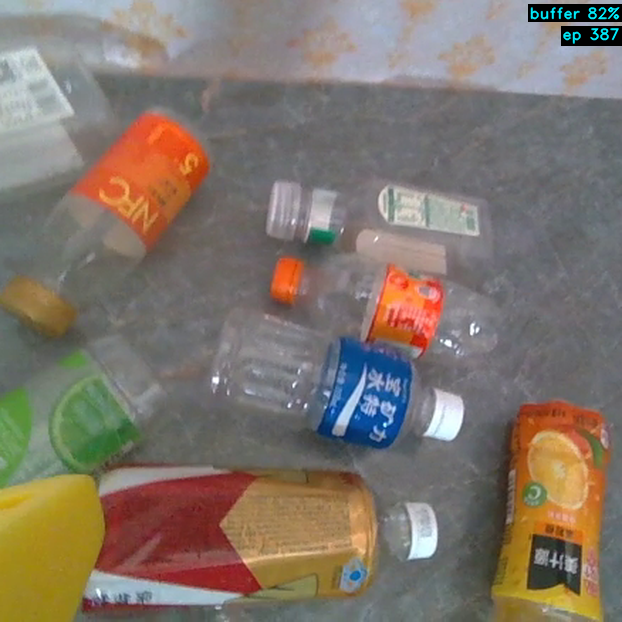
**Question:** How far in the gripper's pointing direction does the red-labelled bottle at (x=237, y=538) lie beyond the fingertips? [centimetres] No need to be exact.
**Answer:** 12 centimeters.

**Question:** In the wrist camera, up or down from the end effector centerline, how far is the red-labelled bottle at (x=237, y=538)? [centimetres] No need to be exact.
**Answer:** Down by 15 centimeters.

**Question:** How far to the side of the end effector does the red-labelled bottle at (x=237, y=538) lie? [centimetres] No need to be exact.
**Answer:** Left by 6 centimeters.

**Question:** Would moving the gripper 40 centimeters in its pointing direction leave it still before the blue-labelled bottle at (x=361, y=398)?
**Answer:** Nope.

